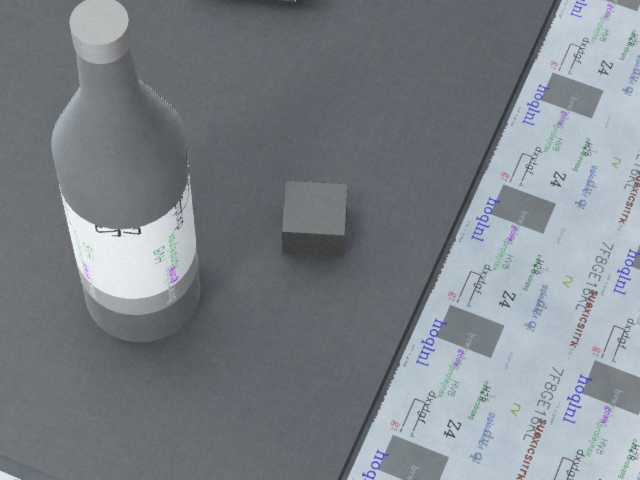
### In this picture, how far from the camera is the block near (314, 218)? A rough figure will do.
Roughly 1168 mm.

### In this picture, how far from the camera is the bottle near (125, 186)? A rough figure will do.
Roughly 990 mm.

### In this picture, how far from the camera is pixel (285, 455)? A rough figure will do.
Roughly 1120 mm.

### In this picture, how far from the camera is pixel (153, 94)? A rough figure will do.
Roughly 988 mm.

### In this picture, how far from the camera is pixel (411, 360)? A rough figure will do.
Roughly 1960 mm.

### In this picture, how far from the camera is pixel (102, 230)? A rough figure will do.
Roughly 1029 mm.

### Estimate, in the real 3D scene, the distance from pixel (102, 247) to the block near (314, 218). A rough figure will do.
Roughly 173 mm.

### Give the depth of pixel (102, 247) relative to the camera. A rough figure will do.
Roughly 1049 mm.

